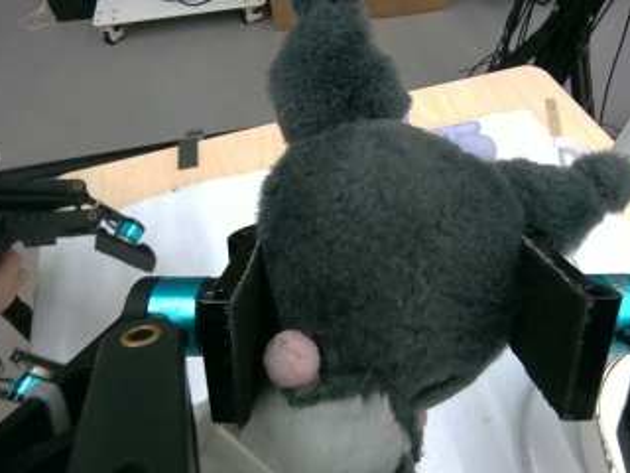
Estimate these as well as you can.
The surface at (485, 93) sits 49.9 cm from the camera.
Of the surface at (128, 221) and the surface at (105, 272), the more distant from the viewpoint is the surface at (105, 272).
Depth comparison of the surface at (103, 89) and the surface at (339, 56): the farther is the surface at (103, 89).
As far as I can tell, the surface at (587, 316) is 6.3 cm from the camera.
Along the camera's viewing axis, the surface at (514, 81) is 50.8 cm out.
From the surface at (485, 93) to the surface at (339, 56) it is 48.2 cm.
